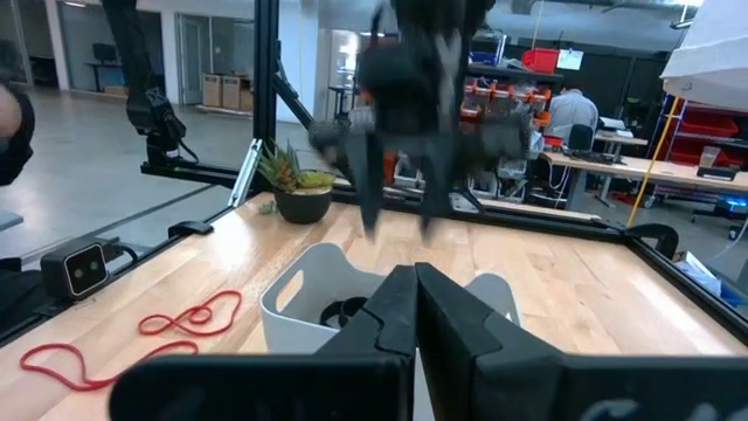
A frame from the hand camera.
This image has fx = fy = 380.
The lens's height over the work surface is 25.2 cm.
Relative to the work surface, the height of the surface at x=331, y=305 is 2.1 cm.
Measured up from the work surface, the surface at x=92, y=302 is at 0.0 cm.
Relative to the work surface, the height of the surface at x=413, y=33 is 27.8 cm.
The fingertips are 19.7 cm off the work surface.
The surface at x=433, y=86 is 24.5 cm above the work surface.
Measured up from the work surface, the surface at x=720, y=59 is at 27.5 cm.
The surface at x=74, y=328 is 0.0 cm above the work surface.
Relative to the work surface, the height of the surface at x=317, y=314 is 1.8 cm.
